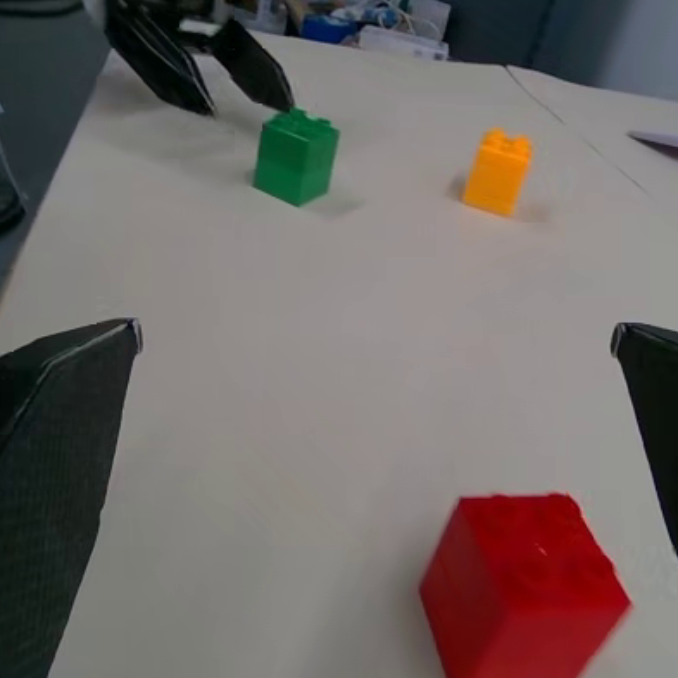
(1) Would the red cube at (523,597) sit on the right once the photo is rotated through 180 degrees?
Solution: no
(2) After a horizontal flip of the image, would the red cube at (523,597) sit on the left side of the green cube at (297,150)?
Solution: yes
(3) In a top-to-bottom list of what's in the photo, would the red cube at (523,597) be placed ahead of the green cube at (297,150)?
Solution: no
